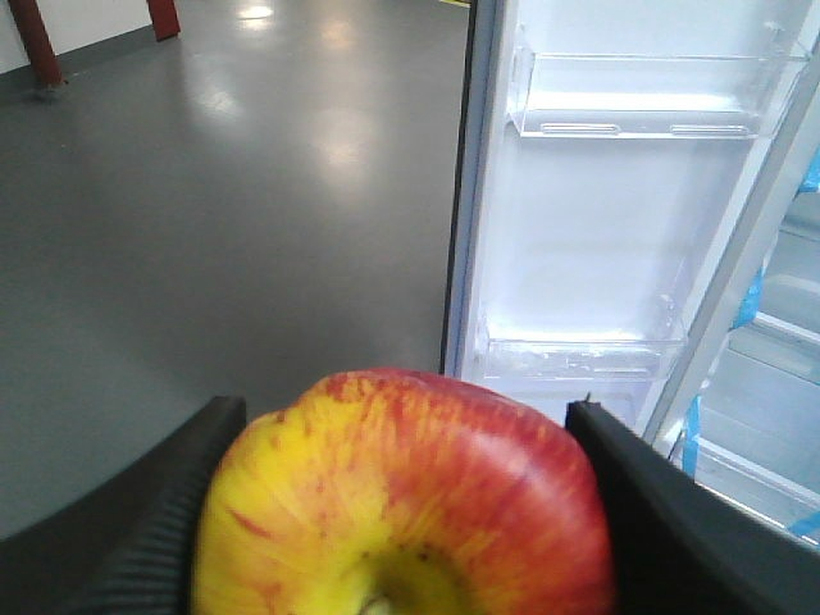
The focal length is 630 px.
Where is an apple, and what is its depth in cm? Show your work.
Position in the image: (402, 492)
Edge pixels: (209, 492), (596, 492)
Size in pixels = 596 - 209 = 387 px
Physical size ≈ 5.6 cm
Depth = focal length * physical size / size in pixels = 630 * 5.6 / 387 = 9.1 cm
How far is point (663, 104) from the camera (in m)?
0.68
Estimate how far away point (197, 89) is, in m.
3.18
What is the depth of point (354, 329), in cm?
191.6
